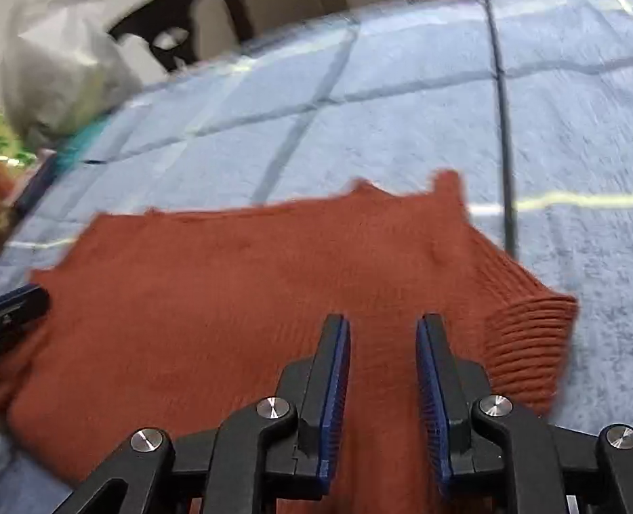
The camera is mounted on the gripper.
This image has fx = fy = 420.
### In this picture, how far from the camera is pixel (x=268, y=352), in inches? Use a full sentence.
The range from the camera to pixel (x=268, y=352) is 6.6 inches.

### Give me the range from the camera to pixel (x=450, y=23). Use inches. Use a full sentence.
The distance from the camera to pixel (x=450, y=23) is 14.9 inches.

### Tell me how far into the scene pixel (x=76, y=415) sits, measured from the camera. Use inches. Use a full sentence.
Along the camera's viewing axis, pixel (x=76, y=415) is 7.1 inches out.

